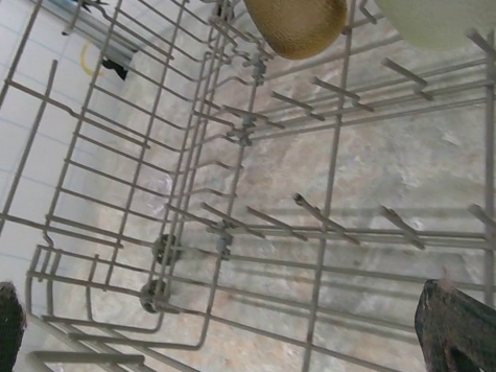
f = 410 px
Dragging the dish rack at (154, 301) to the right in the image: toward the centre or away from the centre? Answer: toward the centre
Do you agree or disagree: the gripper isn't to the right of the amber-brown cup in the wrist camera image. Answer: agree
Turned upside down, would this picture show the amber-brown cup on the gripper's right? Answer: no
